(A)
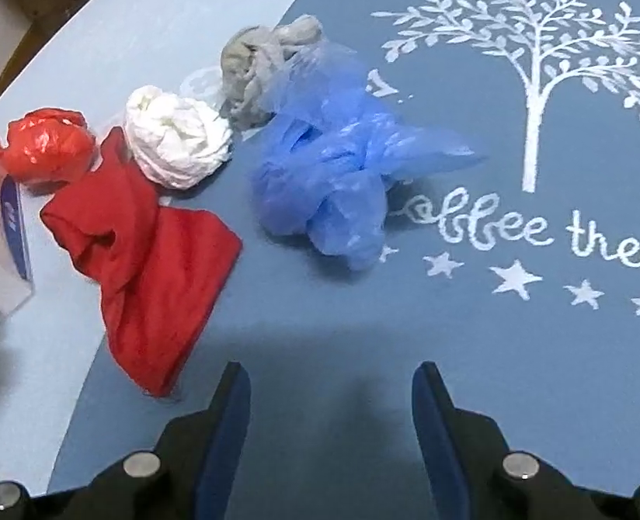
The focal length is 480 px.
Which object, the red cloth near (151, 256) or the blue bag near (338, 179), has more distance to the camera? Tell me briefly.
The red cloth is the more distant one.

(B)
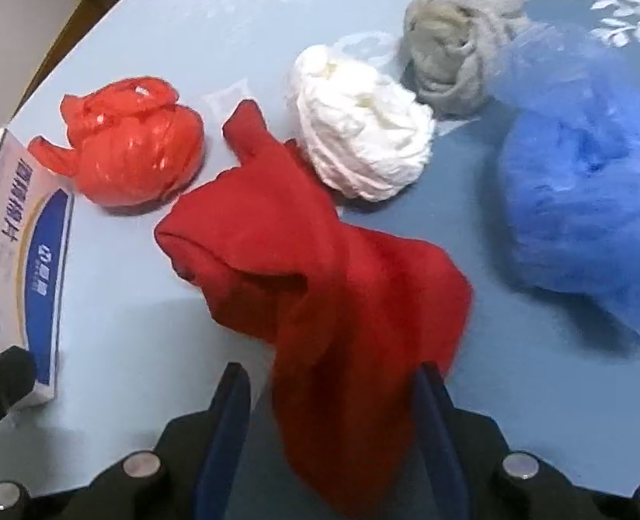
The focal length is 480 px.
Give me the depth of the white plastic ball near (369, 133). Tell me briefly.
About 13.8 centimeters.

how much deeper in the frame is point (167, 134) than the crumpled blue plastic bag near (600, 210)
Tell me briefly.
My estimate is 7.6 centimeters.

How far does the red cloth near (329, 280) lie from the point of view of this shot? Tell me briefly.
The depth is 11.7 centimeters.

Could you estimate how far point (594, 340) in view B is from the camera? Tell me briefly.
Around 12.6 centimeters.

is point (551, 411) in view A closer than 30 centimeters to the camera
yep

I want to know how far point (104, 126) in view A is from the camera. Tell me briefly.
That's 28.4 centimeters.

